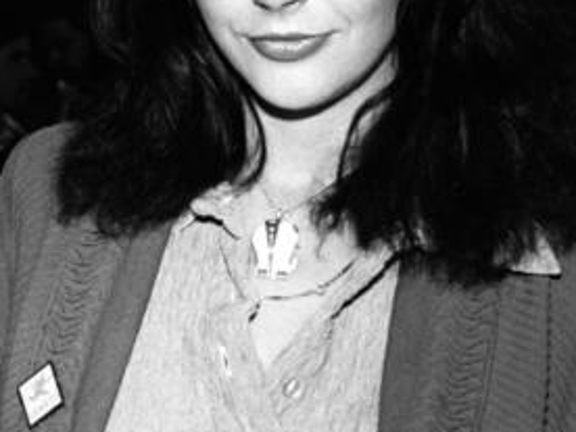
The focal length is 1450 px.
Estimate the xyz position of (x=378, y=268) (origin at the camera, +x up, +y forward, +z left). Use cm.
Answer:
(-5, 139, -9)

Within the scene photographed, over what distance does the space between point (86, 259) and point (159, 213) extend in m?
0.09

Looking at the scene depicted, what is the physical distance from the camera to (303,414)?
52.2 inches

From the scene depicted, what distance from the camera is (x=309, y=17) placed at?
1.29 m

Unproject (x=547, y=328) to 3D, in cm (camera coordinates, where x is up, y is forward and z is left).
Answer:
(-10, 128, -23)

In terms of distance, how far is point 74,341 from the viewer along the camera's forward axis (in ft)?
4.52

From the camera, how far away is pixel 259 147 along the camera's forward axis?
151cm

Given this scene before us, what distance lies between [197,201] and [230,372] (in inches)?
8.2

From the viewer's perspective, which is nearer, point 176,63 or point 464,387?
point 464,387

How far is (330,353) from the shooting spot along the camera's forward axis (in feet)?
4.46

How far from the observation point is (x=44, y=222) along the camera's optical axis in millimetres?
1476

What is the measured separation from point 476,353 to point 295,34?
33 centimetres

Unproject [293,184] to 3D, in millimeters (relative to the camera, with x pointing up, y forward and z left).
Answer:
(32, 1472, -5)

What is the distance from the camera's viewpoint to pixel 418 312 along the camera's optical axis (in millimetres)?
1333

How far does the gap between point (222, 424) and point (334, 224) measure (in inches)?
8.7

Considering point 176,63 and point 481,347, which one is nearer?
point 481,347

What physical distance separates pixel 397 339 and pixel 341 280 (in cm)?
10

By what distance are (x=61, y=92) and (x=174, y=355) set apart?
4.43 meters

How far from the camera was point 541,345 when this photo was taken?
128 centimetres

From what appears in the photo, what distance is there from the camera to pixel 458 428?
126 cm
